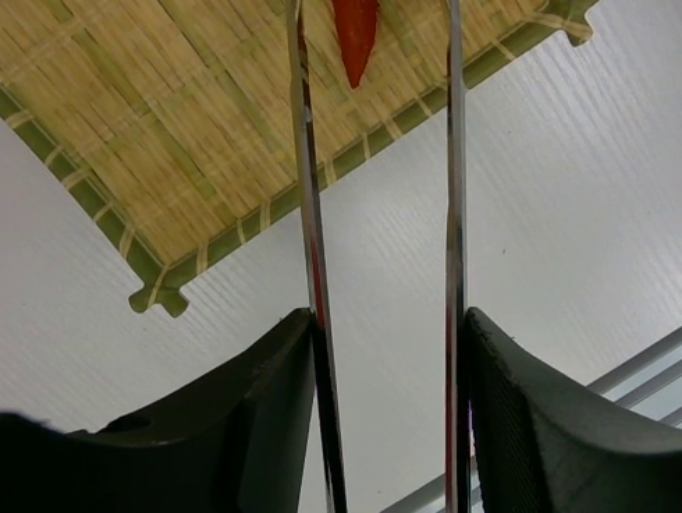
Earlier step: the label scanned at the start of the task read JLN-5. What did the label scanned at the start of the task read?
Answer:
JLN-5
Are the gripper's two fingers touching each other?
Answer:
No
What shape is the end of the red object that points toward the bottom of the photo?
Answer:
Tapered to a point
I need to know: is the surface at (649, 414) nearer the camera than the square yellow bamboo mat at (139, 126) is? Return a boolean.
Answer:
False
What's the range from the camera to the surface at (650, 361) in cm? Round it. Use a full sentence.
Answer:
In this image, the depth of the surface at (650, 361) is roughly 28 centimeters.
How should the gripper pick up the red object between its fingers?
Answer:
Close the fingers gently around its sides so that it isn't crushed.
